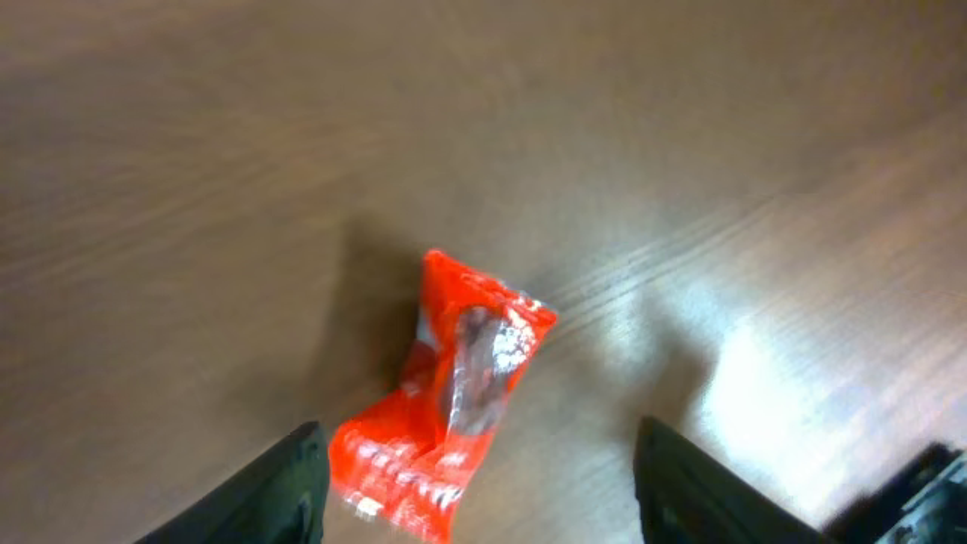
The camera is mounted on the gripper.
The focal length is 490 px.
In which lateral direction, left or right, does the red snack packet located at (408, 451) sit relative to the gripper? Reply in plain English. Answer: The red snack packet located at (408, 451) is positioned to the gripper's left.
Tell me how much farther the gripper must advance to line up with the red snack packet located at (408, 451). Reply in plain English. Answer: For the fingertips to be even with the red snack packet located at (408, 451), the arm must advance 13.0 centimetres.
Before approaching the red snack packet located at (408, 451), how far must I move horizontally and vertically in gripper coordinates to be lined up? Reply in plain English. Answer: Aligning the claw with the red snack packet located at (408, 451) in the end effector's frame takes 4.1 centimetres left and 13.6 centimetres down.
